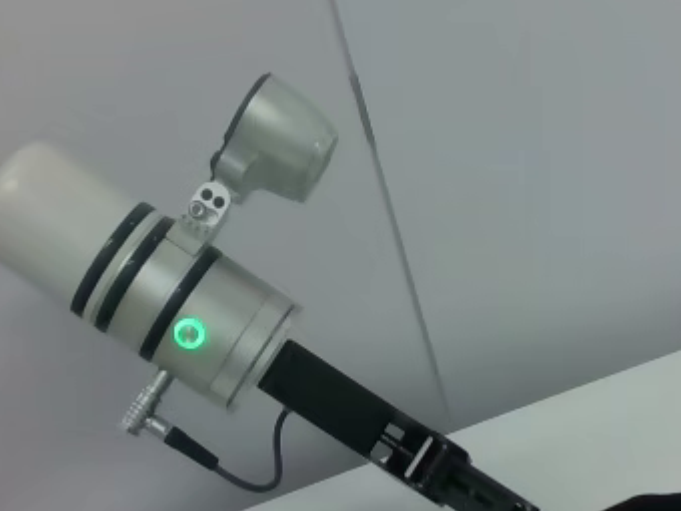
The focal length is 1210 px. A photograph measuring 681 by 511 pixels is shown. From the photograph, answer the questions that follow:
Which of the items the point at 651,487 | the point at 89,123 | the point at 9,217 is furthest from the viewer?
the point at 89,123

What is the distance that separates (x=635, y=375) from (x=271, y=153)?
1.145 ft

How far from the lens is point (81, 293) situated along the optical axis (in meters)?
0.486

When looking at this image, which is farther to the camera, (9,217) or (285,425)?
(285,425)

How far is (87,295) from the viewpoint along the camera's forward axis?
0.486 metres

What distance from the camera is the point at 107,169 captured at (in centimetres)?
74.6

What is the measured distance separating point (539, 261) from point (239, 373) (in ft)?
1.227

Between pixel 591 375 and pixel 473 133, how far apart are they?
192mm

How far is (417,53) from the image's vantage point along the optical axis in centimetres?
77.1

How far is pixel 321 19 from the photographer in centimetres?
75.5

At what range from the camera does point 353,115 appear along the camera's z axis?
77.2cm

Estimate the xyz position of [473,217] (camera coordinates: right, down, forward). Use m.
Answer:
(0.088, -0.025, 0.800)

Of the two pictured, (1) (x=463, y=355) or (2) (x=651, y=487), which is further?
(1) (x=463, y=355)

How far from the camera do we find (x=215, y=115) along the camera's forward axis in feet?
2.473

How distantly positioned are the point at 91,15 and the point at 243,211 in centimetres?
14.7

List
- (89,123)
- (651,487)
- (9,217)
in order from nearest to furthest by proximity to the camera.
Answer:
(9,217), (651,487), (89,123)

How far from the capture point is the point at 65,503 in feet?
2.502

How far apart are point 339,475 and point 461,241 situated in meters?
0.176

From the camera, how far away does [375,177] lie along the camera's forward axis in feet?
2.568

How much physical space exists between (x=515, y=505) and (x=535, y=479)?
13.5cm

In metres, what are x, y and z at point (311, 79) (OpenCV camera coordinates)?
(-0.018, -0.109, 0.762)

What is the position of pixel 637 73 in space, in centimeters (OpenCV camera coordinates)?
(19.5, -11.9, 79.7)

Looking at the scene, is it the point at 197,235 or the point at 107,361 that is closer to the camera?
the point at 197,235
